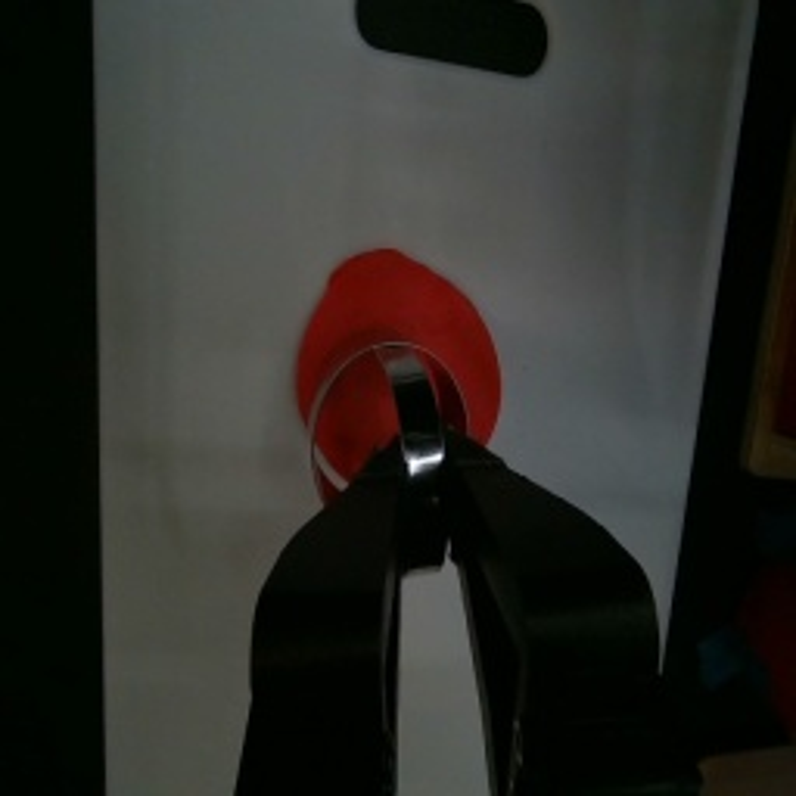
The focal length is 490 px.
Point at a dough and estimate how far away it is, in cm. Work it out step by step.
Position in the image: (380, 318)
Opposite edges: (297, 392), (484, 325)
Size in pixels = √((484 − 297)² + (392 − 325)²) = 199 px
Actual size ≈ 9.2 cm
Depth = focal length × actual size / size in pixels = 490 × 9.2 / 199 = 22.7 cm
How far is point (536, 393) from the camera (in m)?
0.246
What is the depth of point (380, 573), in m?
0.078
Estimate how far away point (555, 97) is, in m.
0.233
